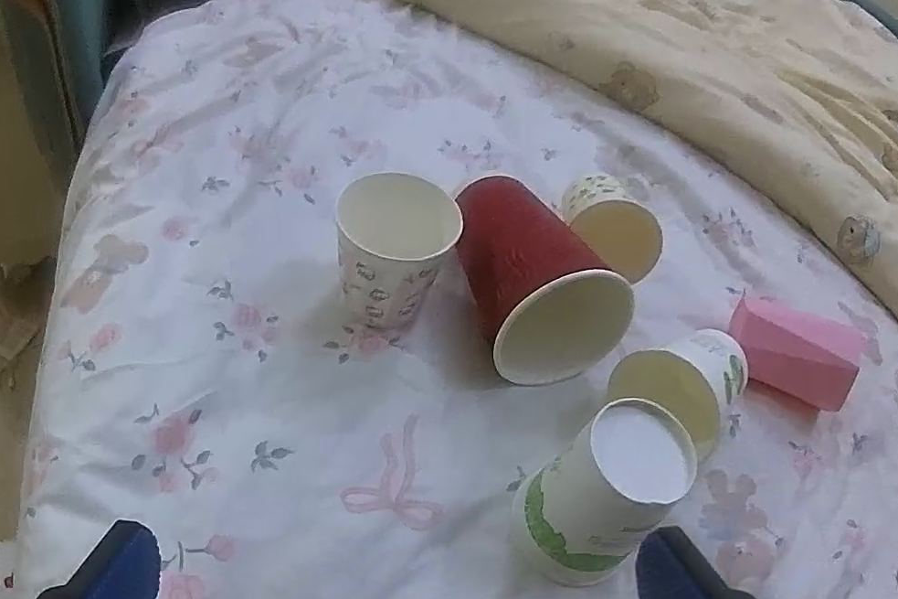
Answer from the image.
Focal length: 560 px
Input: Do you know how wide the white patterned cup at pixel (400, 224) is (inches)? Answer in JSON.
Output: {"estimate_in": 2.4}
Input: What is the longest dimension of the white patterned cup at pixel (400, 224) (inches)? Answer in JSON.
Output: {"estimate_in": 3.4}
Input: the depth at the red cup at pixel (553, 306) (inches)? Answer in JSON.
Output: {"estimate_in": 11.3}
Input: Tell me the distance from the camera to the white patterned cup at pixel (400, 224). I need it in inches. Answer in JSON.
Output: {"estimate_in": 11.6}
